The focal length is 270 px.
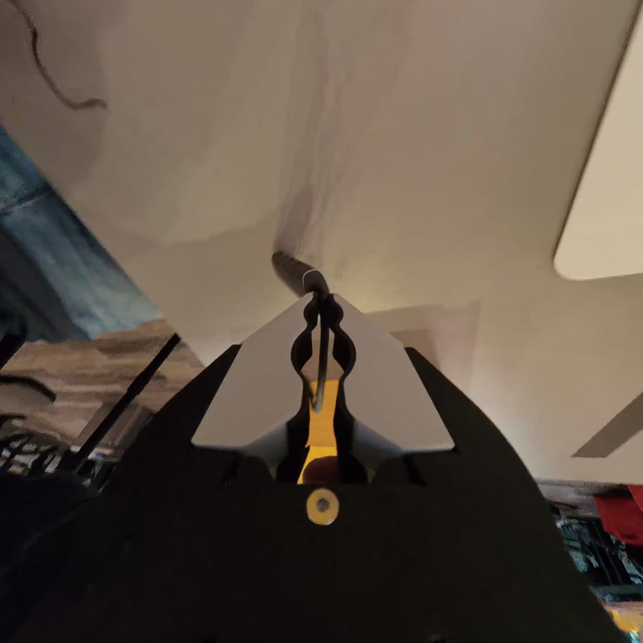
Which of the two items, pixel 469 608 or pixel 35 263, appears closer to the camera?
pixel 469 608

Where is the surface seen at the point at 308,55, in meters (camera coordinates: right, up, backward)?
(-0.008, 0.157, -0.159)

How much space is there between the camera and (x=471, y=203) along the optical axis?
0.20m

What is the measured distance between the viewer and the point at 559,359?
0.31m

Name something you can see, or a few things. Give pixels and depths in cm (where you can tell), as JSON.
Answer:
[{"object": "dark hub", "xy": [295, 271], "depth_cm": 17.9}, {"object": "thin black cable", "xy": [324, 365]}]

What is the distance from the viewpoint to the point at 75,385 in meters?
2.26

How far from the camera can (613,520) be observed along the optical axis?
2.21 metres

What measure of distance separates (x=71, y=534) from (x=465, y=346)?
18.35 inches

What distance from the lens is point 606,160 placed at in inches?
6.80

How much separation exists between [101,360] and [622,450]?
2.51 metres

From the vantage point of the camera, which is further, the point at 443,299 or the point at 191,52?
the point at 443,299

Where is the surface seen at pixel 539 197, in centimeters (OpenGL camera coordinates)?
(15.8, 9.0, -19.5)

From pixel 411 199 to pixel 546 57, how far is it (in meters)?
0.10

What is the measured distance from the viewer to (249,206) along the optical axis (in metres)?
0.23

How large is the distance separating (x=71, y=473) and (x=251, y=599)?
0.48 meters

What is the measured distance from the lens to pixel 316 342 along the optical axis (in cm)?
33.9

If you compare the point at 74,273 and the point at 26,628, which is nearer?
the point at 26,628

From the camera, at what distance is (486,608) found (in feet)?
0.13
